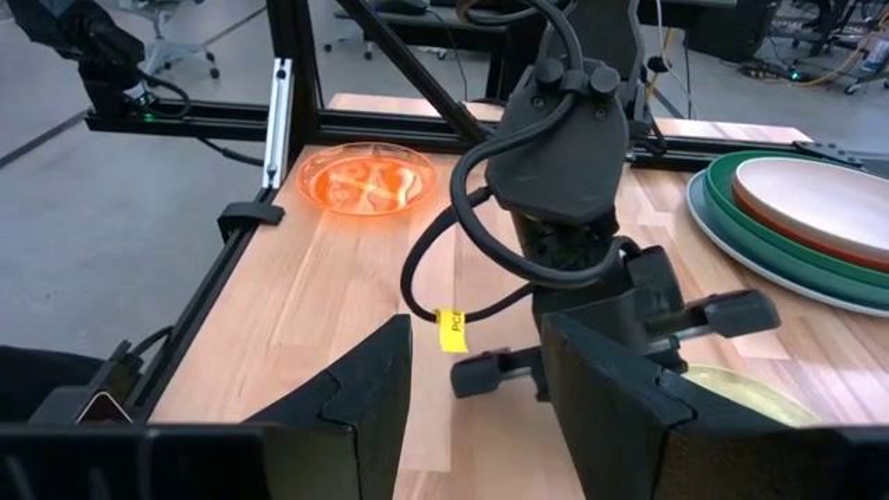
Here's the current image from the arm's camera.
[request] After going 99 centimeters forward, am I still short of the orange plate at (363,178)? (Y/N)
[reply] N
[request] What's the sideways correction so the jaws line up with the orange plate at (363,178), in centimeters? No need to be exact.
[reply] Left 10 centimeters
